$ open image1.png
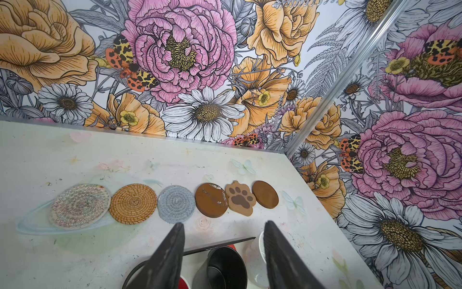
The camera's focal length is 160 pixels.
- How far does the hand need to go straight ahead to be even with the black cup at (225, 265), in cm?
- The black cup at (225, 265) is 13.7 cm ahead.
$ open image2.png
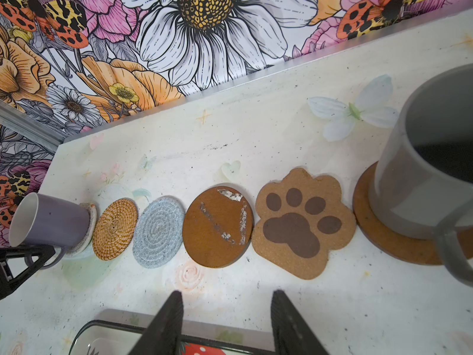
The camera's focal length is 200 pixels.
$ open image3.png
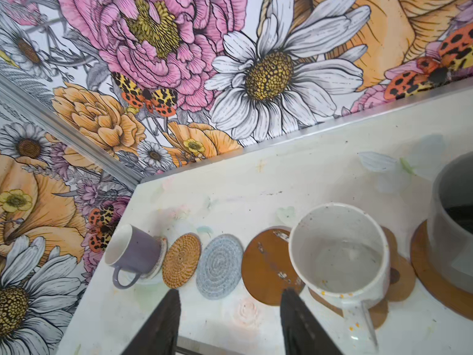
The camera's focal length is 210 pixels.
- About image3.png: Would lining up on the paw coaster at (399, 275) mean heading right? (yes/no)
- Yes
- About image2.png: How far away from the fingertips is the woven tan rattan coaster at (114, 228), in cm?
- That's about 34.7 cm.
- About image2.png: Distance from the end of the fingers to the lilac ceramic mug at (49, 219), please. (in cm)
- 38.4 cm away.
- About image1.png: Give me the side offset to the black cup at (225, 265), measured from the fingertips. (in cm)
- Best guess: 0.3 cm to the right.
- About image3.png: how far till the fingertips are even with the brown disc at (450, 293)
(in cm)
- Roughly 7.6 cm ahead of the tips.
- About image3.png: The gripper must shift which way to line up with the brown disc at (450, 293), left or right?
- Right.
